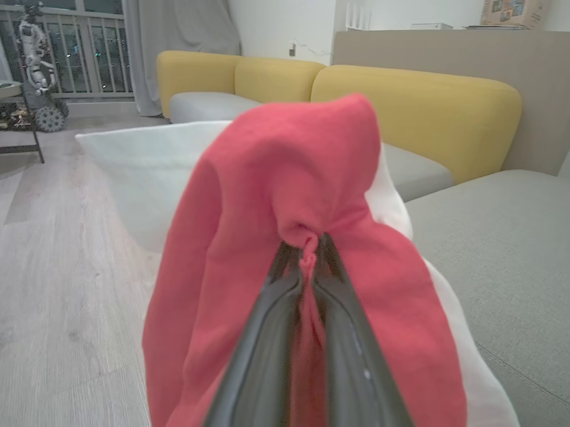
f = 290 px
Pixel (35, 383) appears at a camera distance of 26.3 inches.
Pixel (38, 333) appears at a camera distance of 30.9 inches.
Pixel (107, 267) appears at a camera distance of 40.1 inches.
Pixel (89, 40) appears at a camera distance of 119.0 inches.
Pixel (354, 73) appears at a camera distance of 60.8 inches.
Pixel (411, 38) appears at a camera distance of 56.8 inches.
